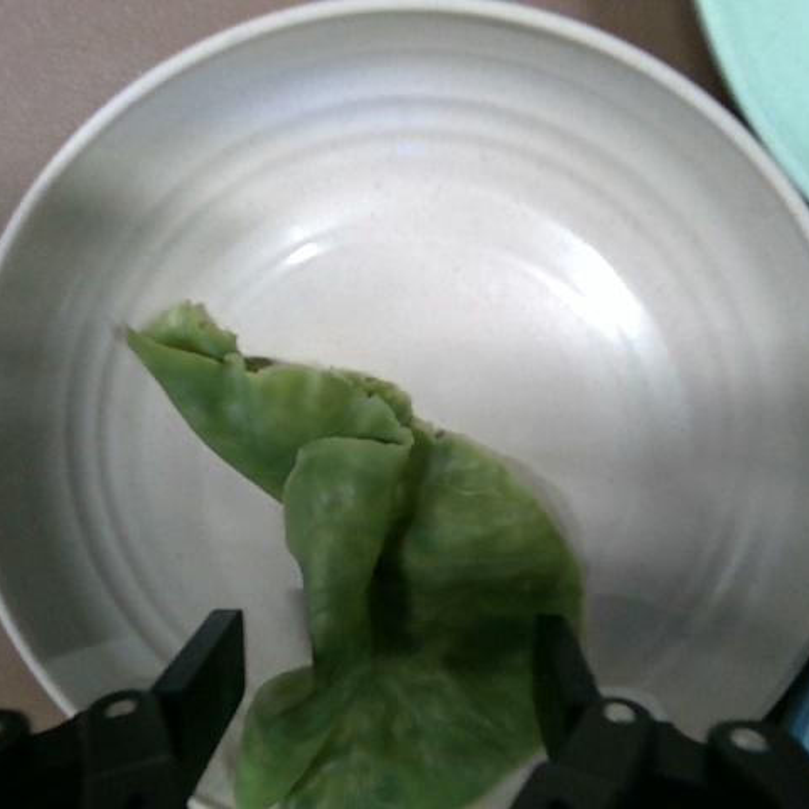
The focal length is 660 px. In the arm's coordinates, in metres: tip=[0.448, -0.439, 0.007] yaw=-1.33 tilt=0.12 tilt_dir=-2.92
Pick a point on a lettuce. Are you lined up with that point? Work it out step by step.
Lettuce: pixel (430, 557)
Going straight down, the gripper lands at: (389, 658)
Error right in the image ≈ 0.011 m
Error up in the image ≈ 0.029 m
Image right, in the arm's axes = (cos(yaw), sin(yaw)) = (cos(-1.33), sin(-1.33)) = (0.238, -0.971)
Image up, in the arm's axes = (-sin(yaw), cos(yaw)) = (0.971, 0.238)
Move = error right × image right + error up × image up = 0.011 × (0.238, -0.971) + 0.029 × (0.971, 0.238) = (0.031, -0.004) m
Target = tip + move = (0.448, -0.439) + (0.031, -0.004) = (0.479, -0.443) m
Length of the move = √(0.031² + (-0.004)²) = 0.031 m
Lined up (within 0.02 m)? 0.031 ≥ 0.02, so no
